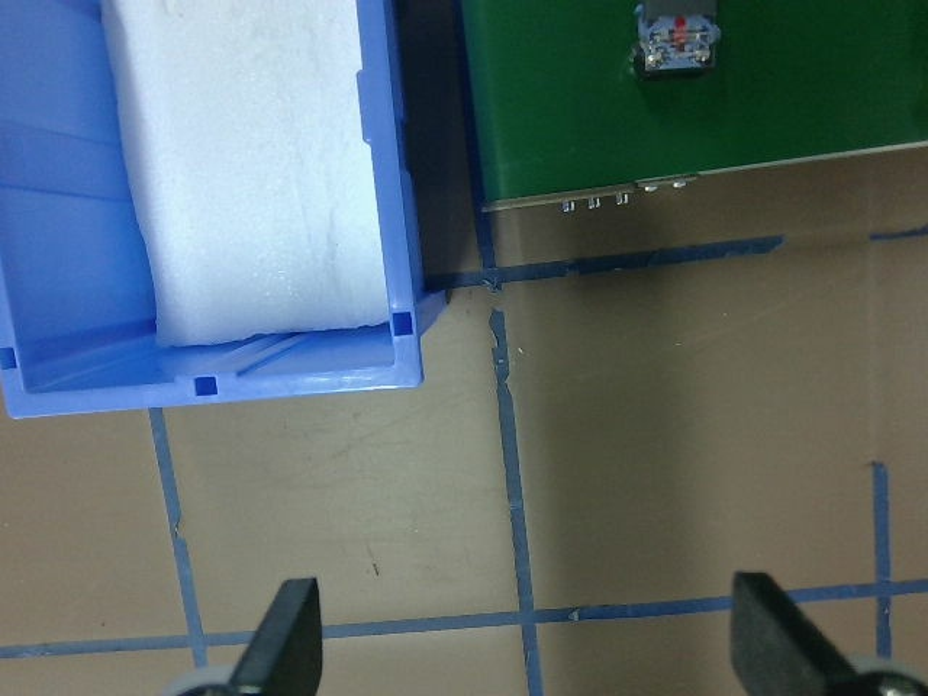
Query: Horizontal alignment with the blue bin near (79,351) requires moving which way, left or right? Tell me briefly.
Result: left
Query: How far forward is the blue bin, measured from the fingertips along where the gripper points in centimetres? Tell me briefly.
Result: Approx. 20.1 centimetres.
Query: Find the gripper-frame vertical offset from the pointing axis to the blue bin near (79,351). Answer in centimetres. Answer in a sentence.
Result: It's 3.4 centimetres up.
